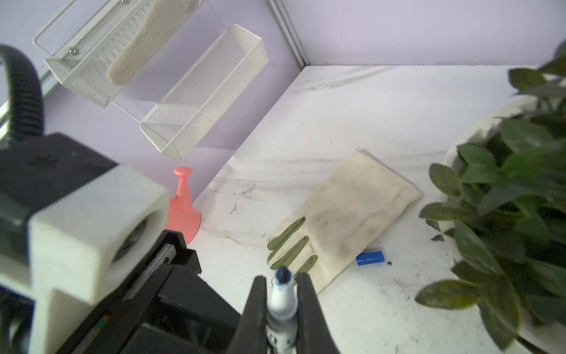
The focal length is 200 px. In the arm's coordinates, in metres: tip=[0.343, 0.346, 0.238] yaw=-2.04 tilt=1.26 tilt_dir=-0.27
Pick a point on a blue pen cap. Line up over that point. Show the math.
Blue pen cap: at (370, 258)
Where the gripper would land: (277, 284)
Error right in the image ≈ 0.017 m
Error up in the image ≈ 0.070 m
Image right, in the arm's axes = (cos(yaw), sin(yaw)) = (cos(-2.04), sin(-2.04)) = (-0.452, -0.892)
Image up, in the arm's axes = (-sin(yaw), cos(yaw)) = (0.892, -0.452)
Move = error right × image right + error up × image up = 0.017 × (-0.452, -0.892) + 0.070 × (0.892, -0.452) = (0.055, -0.047) m
Target = tip + move = (0.343, 0.346) + (0.055, -0.047) = (0.398, 0.299) m
Length of the move = √(0.055² + (-0.047)²) = 0.072 m
Already lined up (within 0.02 m)? 0.072 ≥ 0.02, so no
